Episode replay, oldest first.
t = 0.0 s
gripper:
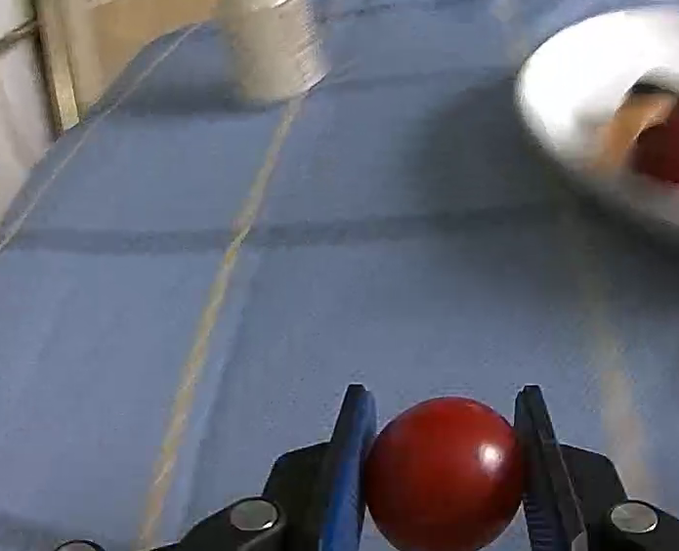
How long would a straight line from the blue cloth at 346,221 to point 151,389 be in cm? 12.1 centimeters
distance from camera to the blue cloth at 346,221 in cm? 28.8 centimeters
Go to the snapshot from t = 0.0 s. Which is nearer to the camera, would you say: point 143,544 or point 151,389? point 143,544
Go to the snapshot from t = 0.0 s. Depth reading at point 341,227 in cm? 28.6 centimeters
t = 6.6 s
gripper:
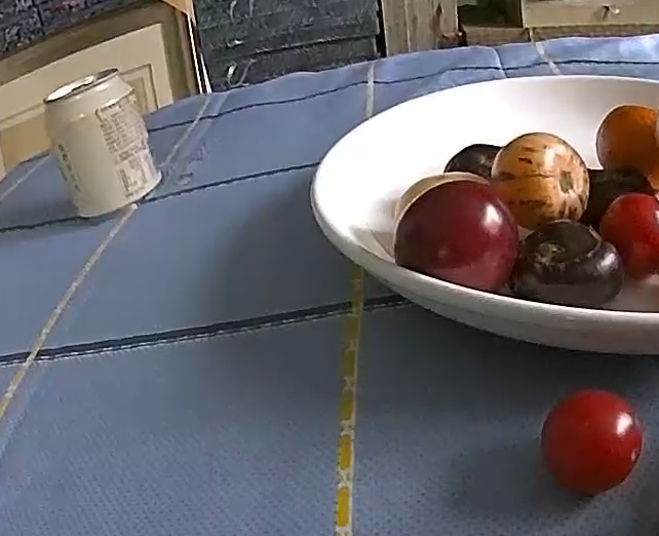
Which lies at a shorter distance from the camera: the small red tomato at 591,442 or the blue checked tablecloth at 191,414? the small red tomato
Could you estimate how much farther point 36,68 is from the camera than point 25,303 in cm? 94.9 centimeters
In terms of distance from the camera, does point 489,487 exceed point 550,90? nope
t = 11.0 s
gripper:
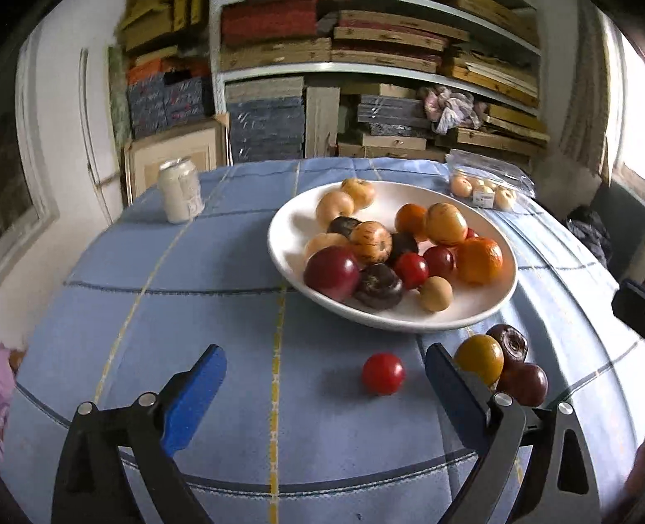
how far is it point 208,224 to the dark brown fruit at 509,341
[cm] 36.8 centimeters
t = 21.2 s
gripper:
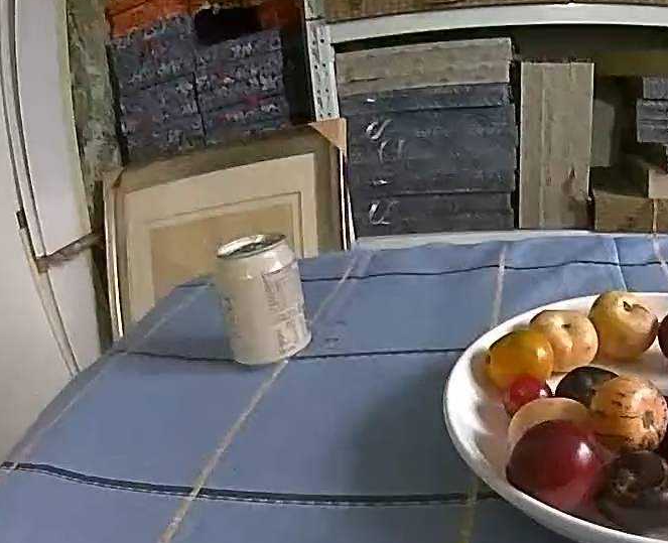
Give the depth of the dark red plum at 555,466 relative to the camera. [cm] 22.4 centimeters
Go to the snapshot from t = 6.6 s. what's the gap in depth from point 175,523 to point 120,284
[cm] 13.9 centimeters
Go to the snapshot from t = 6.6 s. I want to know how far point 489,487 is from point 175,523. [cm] 9.5 centimeters
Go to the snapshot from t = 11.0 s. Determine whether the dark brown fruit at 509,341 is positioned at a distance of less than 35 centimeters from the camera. yep
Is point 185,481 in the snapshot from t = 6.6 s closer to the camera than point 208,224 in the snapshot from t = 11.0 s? yep
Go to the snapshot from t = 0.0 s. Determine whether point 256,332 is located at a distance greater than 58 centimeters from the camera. nope
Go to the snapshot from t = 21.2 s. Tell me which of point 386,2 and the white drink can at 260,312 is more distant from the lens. point 386,2
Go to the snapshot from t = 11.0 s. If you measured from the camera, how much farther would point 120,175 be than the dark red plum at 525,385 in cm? 95.6 centimeters
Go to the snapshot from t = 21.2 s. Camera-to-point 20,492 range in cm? 35.8 centimeters
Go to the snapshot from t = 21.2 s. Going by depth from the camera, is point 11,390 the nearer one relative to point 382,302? nope
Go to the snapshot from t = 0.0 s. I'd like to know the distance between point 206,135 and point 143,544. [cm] 27.6 centimeters
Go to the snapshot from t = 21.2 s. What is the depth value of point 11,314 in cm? 133.3 centimeters
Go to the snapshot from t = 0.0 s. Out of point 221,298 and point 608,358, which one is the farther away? point 221,298
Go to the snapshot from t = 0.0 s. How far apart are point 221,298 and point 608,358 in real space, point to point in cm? 16.4 centimeters
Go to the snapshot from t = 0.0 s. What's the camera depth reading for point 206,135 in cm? 38.8 centimeters
